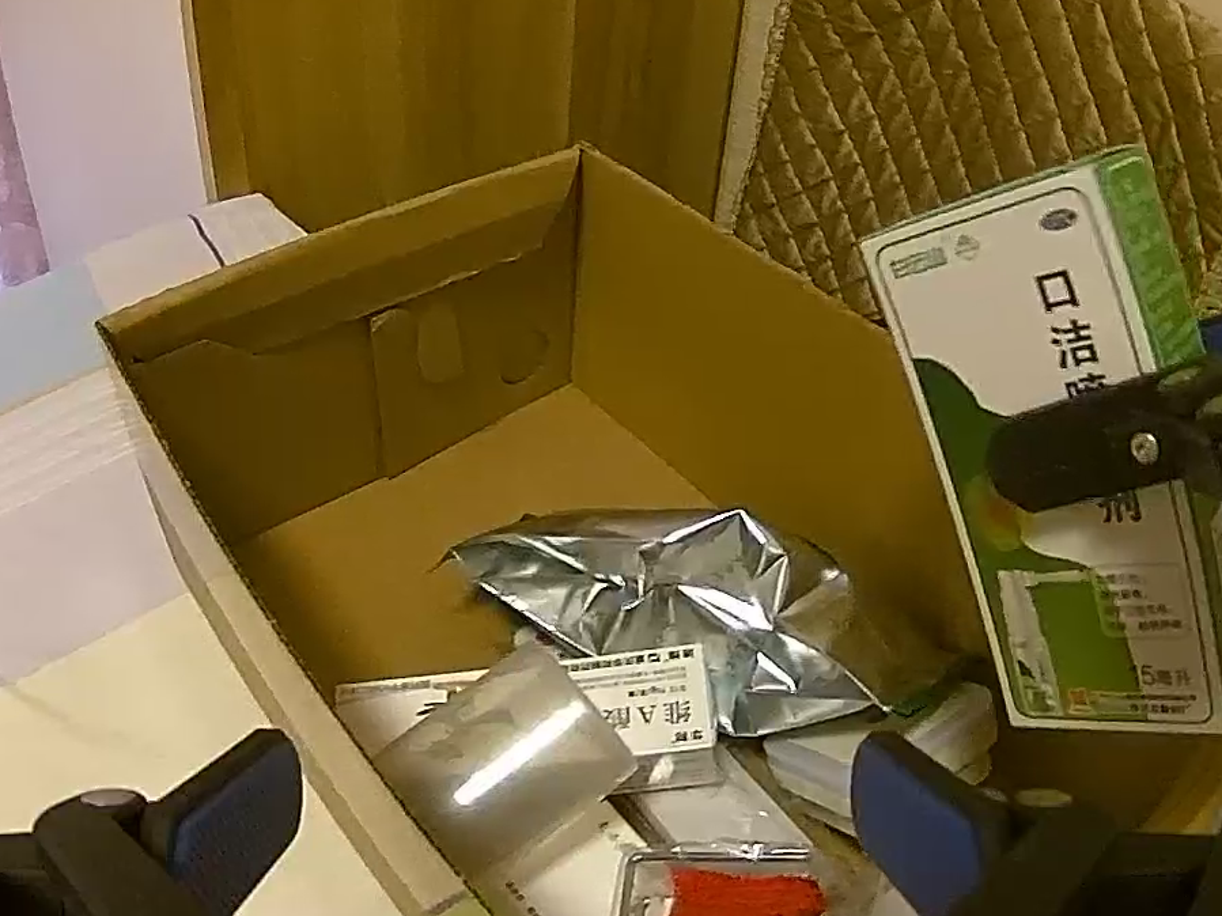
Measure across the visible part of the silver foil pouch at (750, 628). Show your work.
Real span ≈ 14.2 cm
Endpoints: (538, 516), (906, 711)
Apparent span = √((906 - 538)² + (711 - 516)²) = 416 px
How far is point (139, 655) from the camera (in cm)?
37.4
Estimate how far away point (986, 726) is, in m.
0.310
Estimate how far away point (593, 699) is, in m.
0.315
